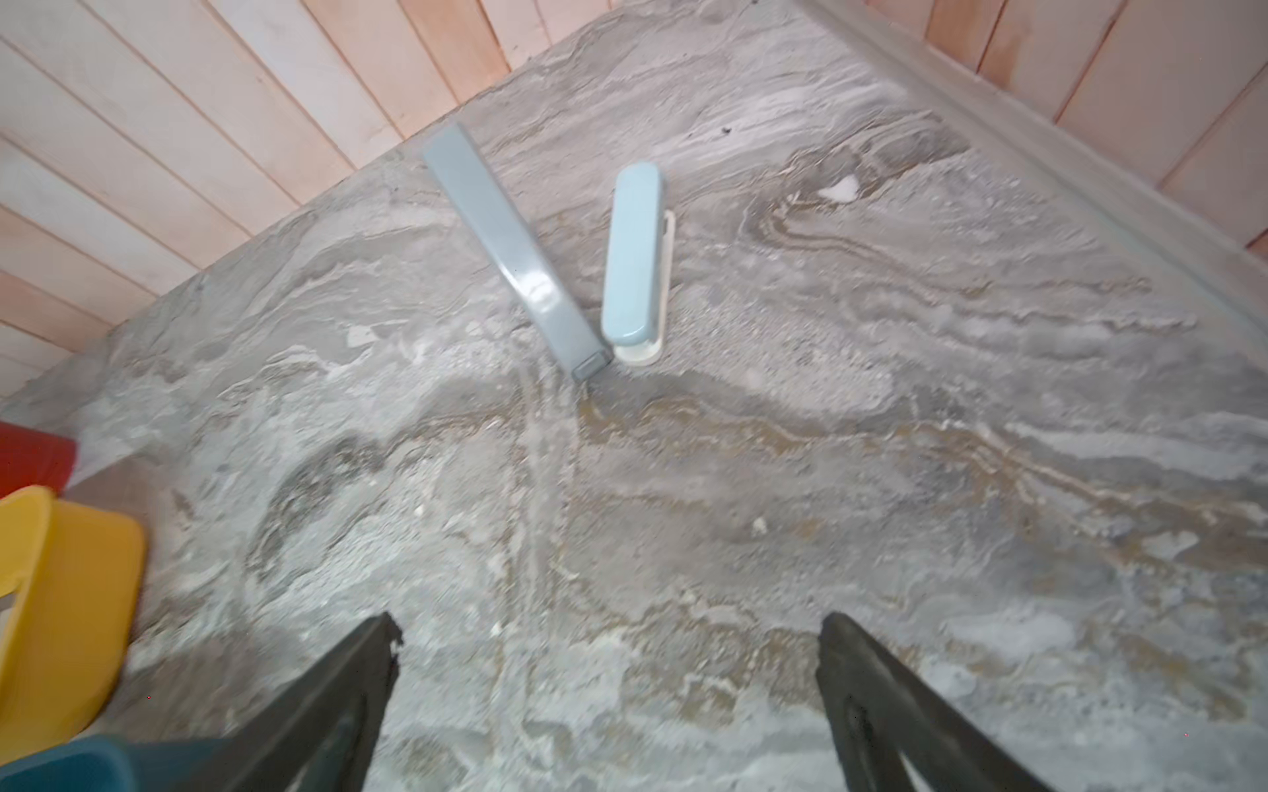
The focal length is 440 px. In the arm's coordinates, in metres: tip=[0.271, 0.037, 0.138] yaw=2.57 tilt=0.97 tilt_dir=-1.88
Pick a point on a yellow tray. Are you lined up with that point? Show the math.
Yellow tray: pixel (94, 587)
Where the gripper would land if lowered vertically: (713, 635)
Error right in the image ≈ -0.402 m
Error up in the image ≈ 0.022 m
Image right, in the arm's axes = (cos(yaw), sin(yaw)) = (cos(2.57), sin(2.57)) = (-0.841, 0.541)
Image up, in the arm's axes = (-sin(yaw), cos(yaw)) = (-0.541, -0.841)
Move = error right × image right + error up × image up = -0.402 × (-0.841, 0.541) + 0.022 × (-0.541, -0.841) = (0.326, -0.236) m
New position = tip + move = (0.271, 0.037) + (0.326, -0.236) = (0.597, -0.199) m
Length of the move = √(0.326² + (-0.236)²) = 0.402 m
Lined up (within 0.02 m)? 0.402 ≥ 0.02, so no
